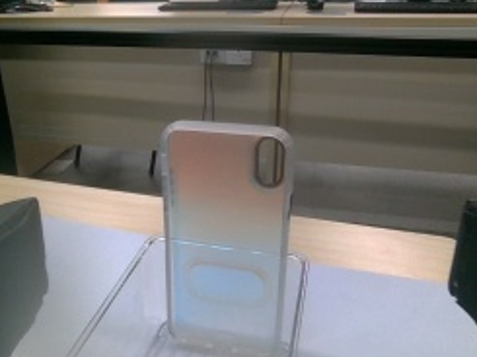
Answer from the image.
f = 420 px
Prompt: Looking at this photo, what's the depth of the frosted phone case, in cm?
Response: Looks like 23.4 cm.

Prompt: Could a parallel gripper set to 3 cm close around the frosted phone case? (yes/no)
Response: no

